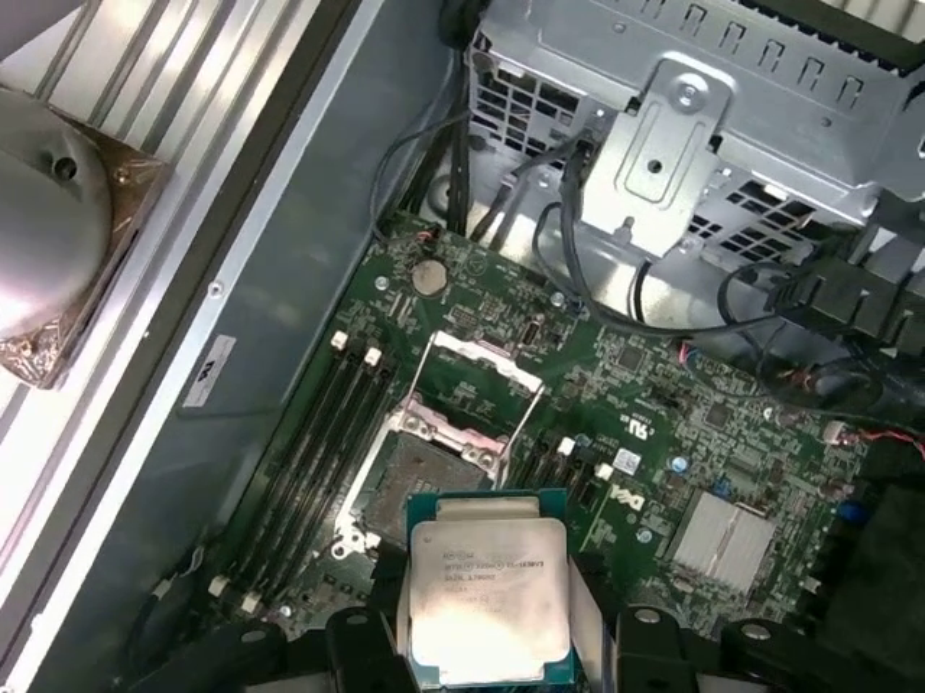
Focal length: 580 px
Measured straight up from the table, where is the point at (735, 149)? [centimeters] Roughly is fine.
9
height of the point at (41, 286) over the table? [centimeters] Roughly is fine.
4
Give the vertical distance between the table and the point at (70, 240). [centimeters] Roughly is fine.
4
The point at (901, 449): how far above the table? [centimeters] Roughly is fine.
3
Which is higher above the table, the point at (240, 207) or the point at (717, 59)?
point at (240, 207)
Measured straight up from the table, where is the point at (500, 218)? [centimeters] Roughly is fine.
0
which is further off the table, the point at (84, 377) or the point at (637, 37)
point at (637, 37)
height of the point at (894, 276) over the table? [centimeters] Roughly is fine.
9
